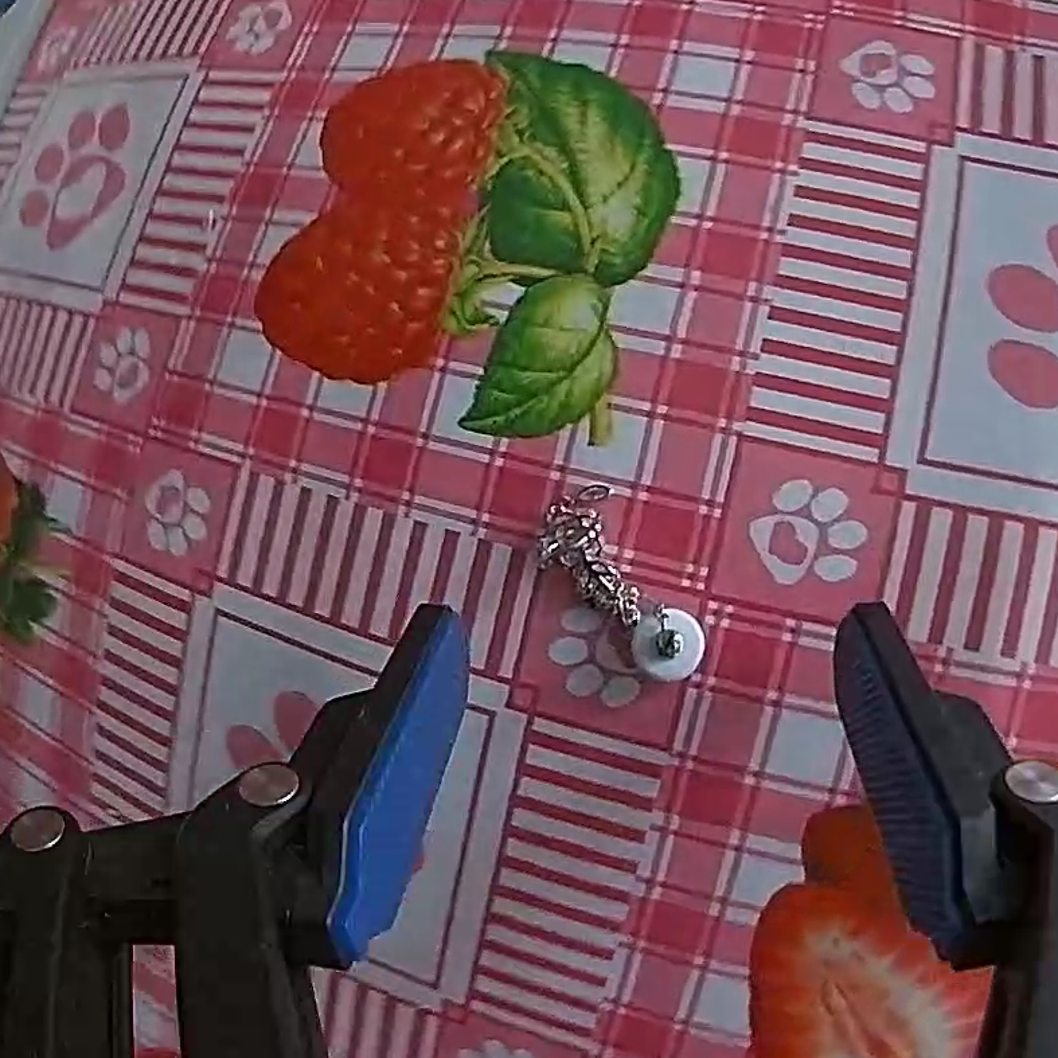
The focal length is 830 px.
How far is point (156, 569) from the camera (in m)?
0.16
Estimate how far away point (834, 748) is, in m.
0.13
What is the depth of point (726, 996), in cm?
12.3
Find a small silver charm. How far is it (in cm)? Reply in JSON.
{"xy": [666, 641], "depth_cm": 13.2}
